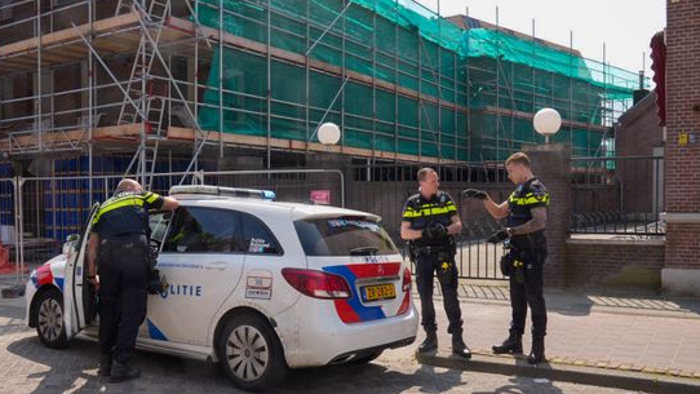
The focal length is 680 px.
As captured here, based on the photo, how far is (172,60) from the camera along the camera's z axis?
17122mm

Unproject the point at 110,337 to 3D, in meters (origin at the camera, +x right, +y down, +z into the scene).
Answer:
(-2.16, 1.27, 6.03)

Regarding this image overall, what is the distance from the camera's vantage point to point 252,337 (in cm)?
558

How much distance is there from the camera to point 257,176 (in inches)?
515

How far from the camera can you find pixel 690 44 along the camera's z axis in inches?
397

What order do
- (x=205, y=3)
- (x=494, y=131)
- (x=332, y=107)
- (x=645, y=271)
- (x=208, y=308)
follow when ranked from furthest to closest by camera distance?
1. (x=494, y=131)
2. (x=332, y=107)
3. (x=205, y=3)
4. (x=645, y=271)
5. (x=208, y=308)

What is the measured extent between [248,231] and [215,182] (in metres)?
8.80

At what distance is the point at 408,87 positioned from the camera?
2393 centimetres

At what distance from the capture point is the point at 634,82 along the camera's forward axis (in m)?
37.3

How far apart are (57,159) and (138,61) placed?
4.02 meters

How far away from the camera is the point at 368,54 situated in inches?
847

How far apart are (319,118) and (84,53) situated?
6477 mm

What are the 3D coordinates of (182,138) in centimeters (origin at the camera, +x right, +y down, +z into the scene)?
(-360, -125, 1447)

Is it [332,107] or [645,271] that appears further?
[332,107]

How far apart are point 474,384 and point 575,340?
6.12 ft

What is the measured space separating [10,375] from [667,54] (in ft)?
31.2

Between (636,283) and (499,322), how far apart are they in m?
3.17

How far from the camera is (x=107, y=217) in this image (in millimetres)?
5972

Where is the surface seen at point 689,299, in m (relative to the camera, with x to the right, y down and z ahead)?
(4.71, 1.42, 9.95)

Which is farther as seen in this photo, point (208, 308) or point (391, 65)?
point (391, 65)

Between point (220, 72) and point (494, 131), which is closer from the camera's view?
point (220, 72)

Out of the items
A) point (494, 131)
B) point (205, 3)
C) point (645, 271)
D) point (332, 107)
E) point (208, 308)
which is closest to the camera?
point (208, 308)

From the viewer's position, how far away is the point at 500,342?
7398 millimetres
